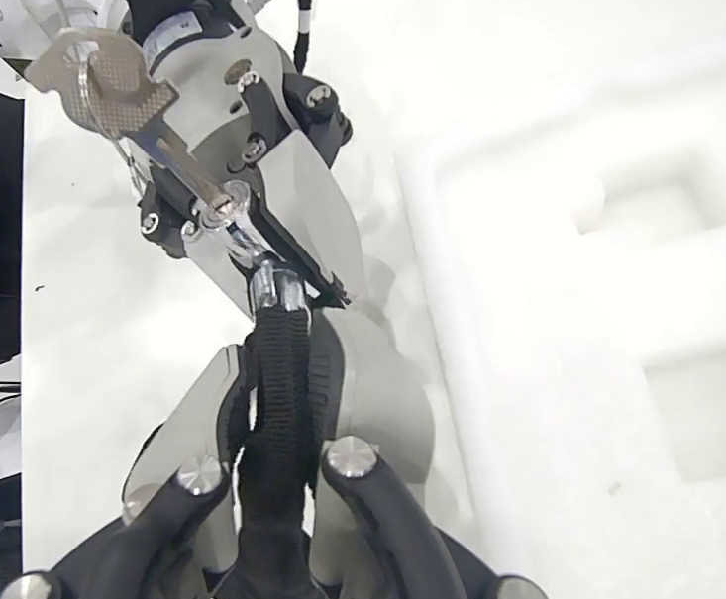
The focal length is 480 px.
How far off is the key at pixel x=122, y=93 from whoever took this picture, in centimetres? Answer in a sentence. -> The distance between the lens and the key at pixel x=122, y=93 is 10.2 cm.
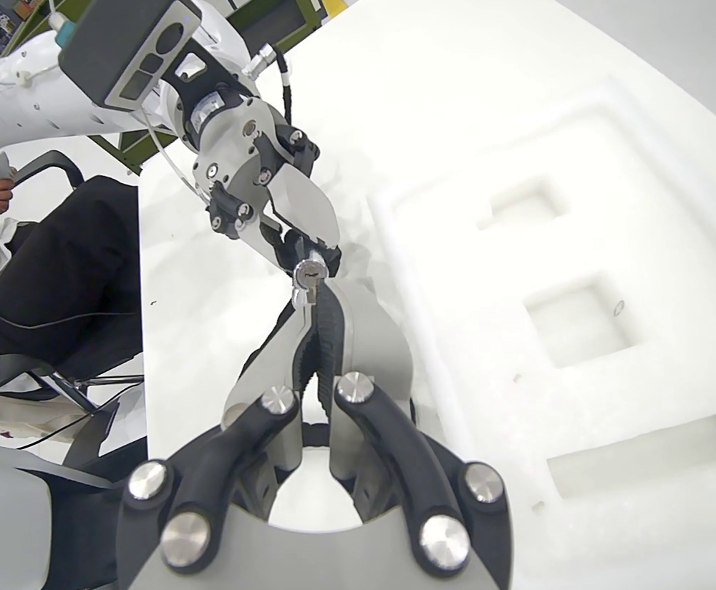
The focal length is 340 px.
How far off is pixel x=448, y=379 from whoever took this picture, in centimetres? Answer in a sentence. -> The distance between the lens and pixel x=448, y=379 is 22.7 cm.
